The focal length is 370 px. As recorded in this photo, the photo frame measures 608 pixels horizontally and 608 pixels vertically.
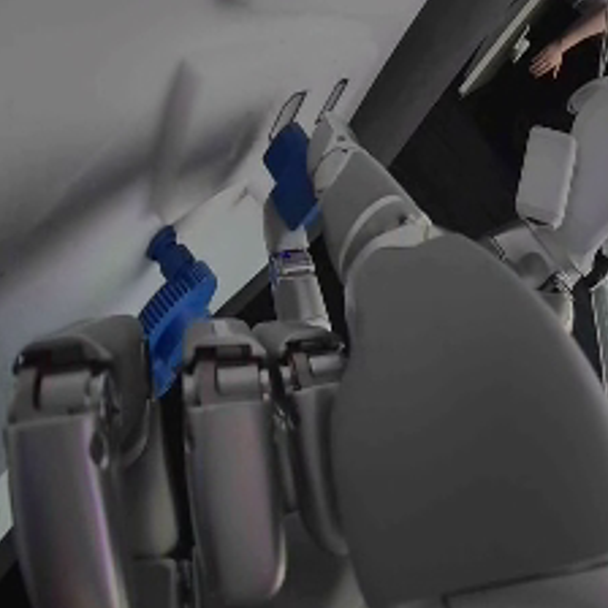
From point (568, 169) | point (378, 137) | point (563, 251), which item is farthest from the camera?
point (378, 137)

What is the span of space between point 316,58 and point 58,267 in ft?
0.35

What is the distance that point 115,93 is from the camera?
0.07 m

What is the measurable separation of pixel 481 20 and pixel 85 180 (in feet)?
1.49

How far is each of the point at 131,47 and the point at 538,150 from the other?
0.22 meters

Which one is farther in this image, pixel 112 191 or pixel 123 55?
pixel 112 191

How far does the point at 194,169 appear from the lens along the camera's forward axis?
0.12 m

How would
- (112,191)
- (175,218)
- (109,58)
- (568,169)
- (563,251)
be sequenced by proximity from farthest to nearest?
(563,251)
(568,169)
(175,218)
(112,191)
(109,58)

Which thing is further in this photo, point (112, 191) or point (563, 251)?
point (563, 251)

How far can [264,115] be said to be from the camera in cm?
13.0

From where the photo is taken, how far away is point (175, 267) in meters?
0.14

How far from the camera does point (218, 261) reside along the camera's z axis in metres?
0.23

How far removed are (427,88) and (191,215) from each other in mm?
383

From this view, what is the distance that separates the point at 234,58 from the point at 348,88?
0.10 meters

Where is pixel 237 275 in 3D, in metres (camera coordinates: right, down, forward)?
(-0.055, -0.018, 0.298)

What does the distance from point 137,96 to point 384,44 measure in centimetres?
14.6

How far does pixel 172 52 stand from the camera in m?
0.08

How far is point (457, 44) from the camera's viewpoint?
0.36 meters

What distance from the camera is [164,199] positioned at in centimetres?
11.5

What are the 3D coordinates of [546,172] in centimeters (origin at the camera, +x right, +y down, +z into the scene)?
(14.6, -6.5, 18.2)

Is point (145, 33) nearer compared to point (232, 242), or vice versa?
point (145, 33)

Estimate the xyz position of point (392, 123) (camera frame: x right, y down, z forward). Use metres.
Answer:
(0.101, -0.174, 0.405)

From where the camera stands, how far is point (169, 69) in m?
0.08
